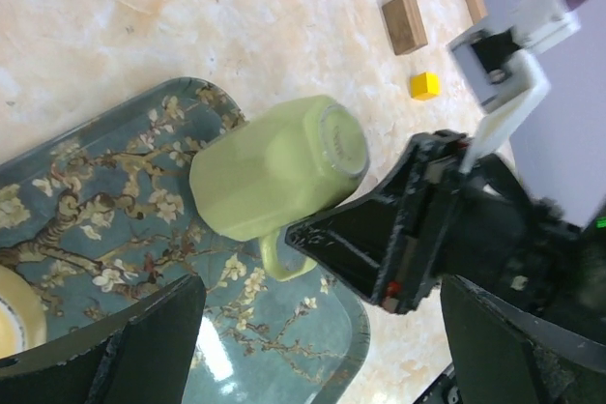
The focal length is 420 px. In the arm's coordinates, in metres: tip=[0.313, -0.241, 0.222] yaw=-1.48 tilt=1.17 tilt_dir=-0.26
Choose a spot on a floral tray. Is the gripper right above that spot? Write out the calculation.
Floral tray: at (90, 222)
Where the gripper would land: (149, 294)
Error right in the image ≈ -0.043 m
Error up in the image ≈ 0.047 m
Image right, in the arm's axes = (cos(yaw), sin(yaw)) = (cos(-1.48), sin(-1.48)) = (0.091, -0.996)
Image up, in the arm's axes = (-sin(yaw), cos(yaw)) = (0.996, 0.091)
Move = error right × image right + error up × image up = -0.043 × (0.091, -0.996) + 0.047 × (0.996, 0.091) = (0.043, 0.047) m
New position = tip + move = (0.313, -0.241) + (0.043, 0.047) = (0.356, -0.194) m
Length of the move = √(0.043² + 0.047²) = 0.064 m
Lined up (within 0.02 m)? 0.064 ≥ 0.02, so no
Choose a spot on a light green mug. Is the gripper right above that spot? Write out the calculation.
Light green mug: at (278, 171)
Where the gripper would land: (149, 294)
Error right in the image ≈ 0.038 m
Error up in the image ≈ 0.073 m
Image right, in the arm's axes = (cos(yaw), sin(yaw)) = (cos(-1.48), sin(-1.48)) = (0.091, -0.996)
Image up, in the arm's axes = (-sin(yaw), cos(yaw)) = (0.996, 0.091)
Move = error right × image right + error up × image up = 0.038 × (0.091, -0.996) + 0.073 × (0.996, 0.091) = (0.076, -0.031) m
New position = tip + move = (0.313, -0.241) + (0.076, -0.031) = (0.389, -0.272) m
Length of the move = √(0.076² + (-0.031)²) = 0.082 m
Lined up (within 0.02 m)? 0.082 ≥ 0.02, so no
